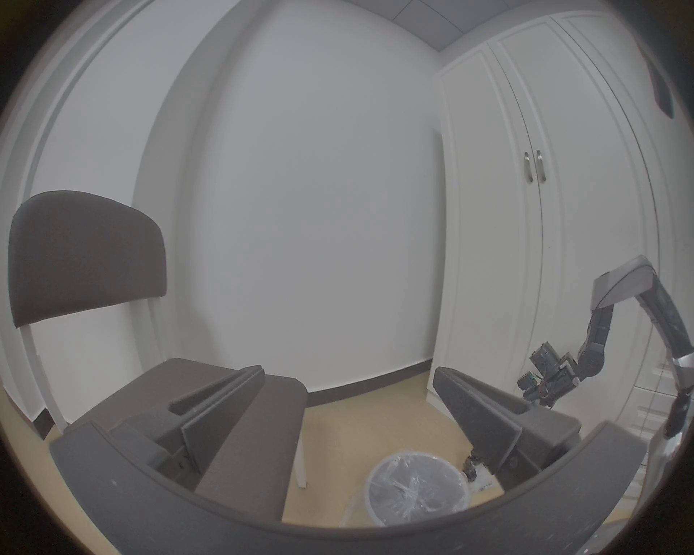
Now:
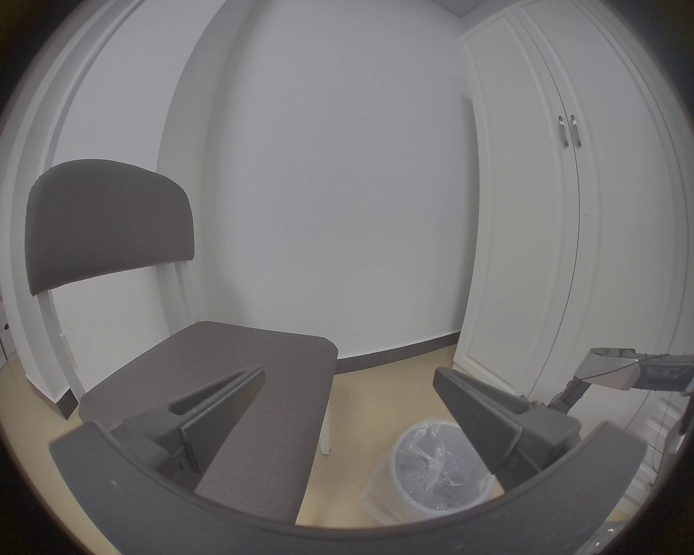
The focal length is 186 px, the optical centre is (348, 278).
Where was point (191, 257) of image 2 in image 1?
[163, 293]
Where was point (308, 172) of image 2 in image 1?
[281, 209]
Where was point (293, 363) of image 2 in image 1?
[263, 405]
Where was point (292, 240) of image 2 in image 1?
[264, 276]
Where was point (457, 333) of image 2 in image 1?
[429, 360]
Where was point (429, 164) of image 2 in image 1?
[399, 201]
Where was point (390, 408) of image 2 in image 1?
[364, 439]
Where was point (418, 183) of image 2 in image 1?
[387, 220]
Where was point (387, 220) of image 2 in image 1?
[357, 257]
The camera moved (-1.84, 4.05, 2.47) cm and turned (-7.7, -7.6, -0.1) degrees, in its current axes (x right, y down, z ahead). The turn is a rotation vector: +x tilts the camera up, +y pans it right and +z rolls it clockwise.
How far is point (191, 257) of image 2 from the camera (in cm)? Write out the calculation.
In image 1: (163, 293)
Lens distortion: too large to triangulate
Depth by eye ≈ 38.5 cm
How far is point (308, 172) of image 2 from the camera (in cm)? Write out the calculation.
In image 1: (281, 209)
Lens distortion: too large to triangulate
Depth by eye ≈ 61.7 cm
